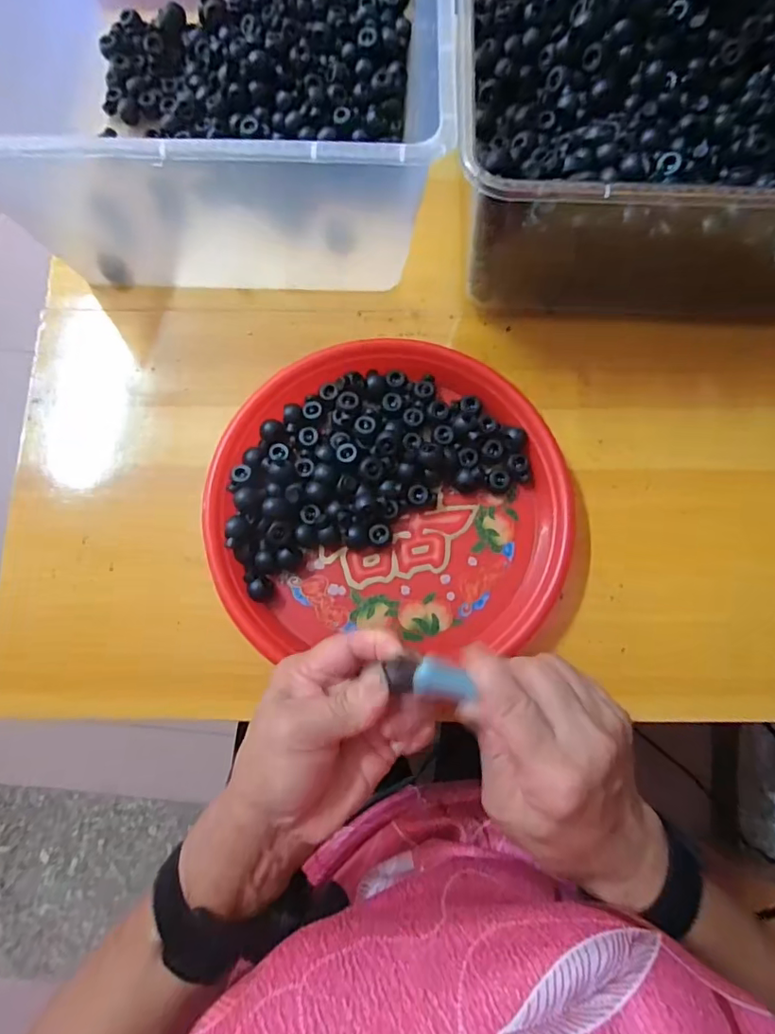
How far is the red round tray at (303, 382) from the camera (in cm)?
37.0
